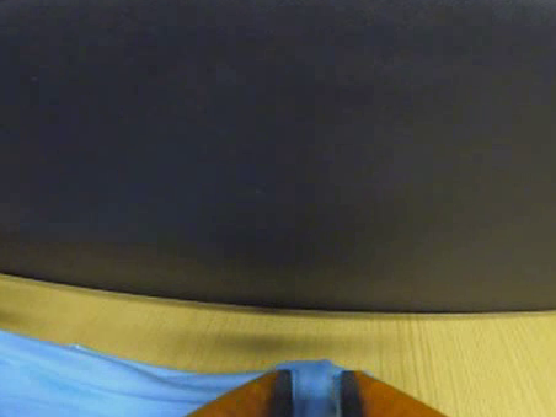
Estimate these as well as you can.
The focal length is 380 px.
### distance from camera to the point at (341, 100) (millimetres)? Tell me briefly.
Looks like 167 mm.

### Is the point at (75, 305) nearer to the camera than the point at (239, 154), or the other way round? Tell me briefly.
I'd say the point at (239, 154).

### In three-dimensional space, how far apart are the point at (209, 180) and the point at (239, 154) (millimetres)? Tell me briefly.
approx 27 mm

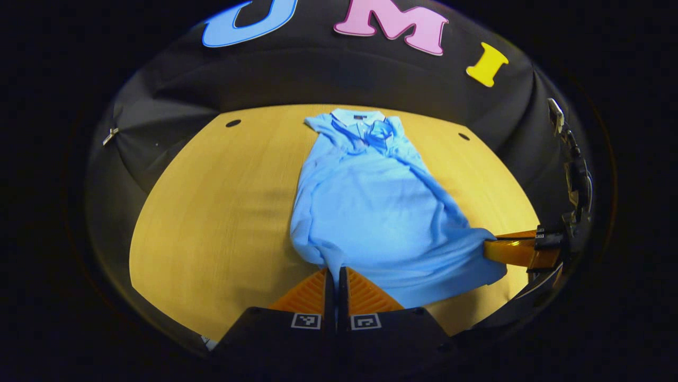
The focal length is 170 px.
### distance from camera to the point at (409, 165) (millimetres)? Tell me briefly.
Looks like 331 mm.

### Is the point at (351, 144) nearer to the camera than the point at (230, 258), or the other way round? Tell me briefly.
I'd say the point at (230, 258).

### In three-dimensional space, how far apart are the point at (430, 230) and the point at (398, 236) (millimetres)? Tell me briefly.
approx 60 mm

